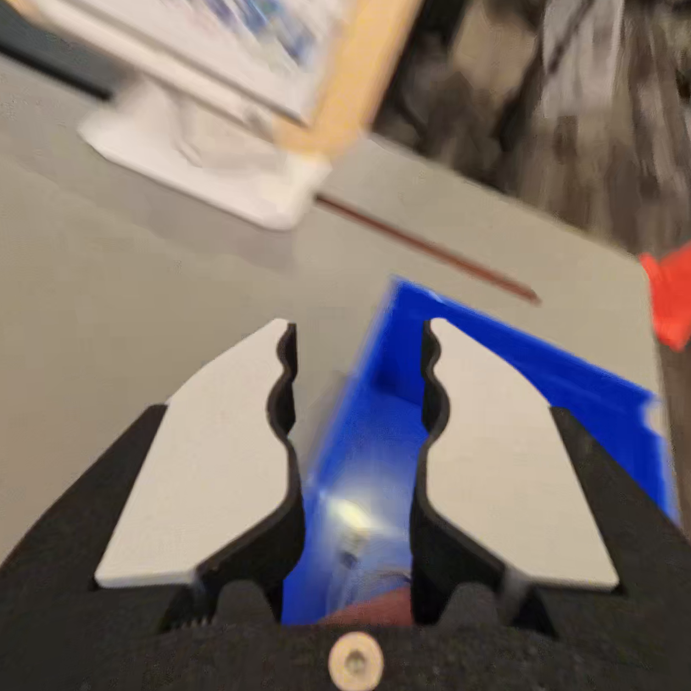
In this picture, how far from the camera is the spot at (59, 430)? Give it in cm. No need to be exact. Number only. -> 31
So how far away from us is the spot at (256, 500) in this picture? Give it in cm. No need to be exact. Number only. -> 7
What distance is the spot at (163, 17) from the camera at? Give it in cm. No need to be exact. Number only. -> 35
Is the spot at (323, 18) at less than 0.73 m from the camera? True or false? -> true
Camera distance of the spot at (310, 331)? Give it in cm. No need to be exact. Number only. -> 41
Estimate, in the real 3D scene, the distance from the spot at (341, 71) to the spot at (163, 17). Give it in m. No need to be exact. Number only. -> 0.14
